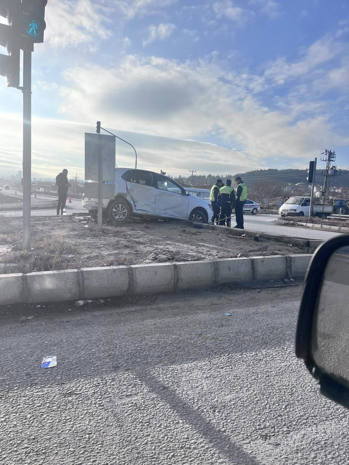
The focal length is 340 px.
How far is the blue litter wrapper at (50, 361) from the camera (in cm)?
273.0
